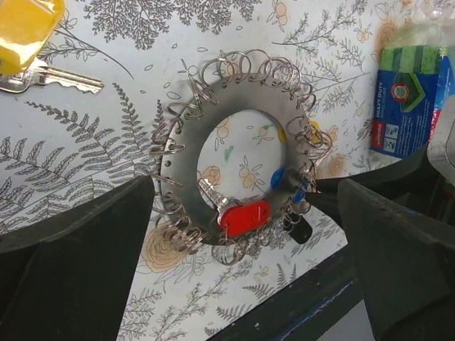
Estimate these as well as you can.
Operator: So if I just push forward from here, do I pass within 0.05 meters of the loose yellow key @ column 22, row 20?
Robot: No.
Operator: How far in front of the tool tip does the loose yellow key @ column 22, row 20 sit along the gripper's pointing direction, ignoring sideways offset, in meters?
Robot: Approximately 0.056 meters.
